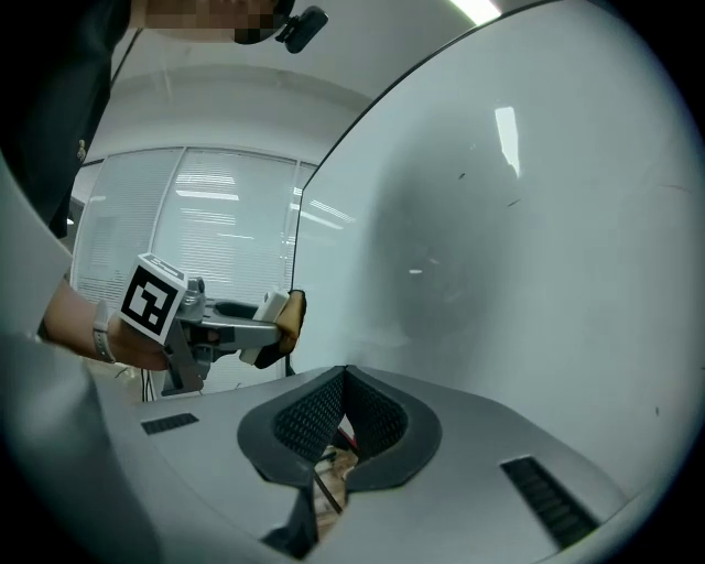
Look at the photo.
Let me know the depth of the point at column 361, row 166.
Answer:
36.9 cm
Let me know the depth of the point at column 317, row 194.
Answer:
60.8 cm
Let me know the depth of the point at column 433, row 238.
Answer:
21.1 cm
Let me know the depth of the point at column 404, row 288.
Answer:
24.8 cm
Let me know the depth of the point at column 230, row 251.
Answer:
116.6 cm
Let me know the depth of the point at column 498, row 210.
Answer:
14.0 cm
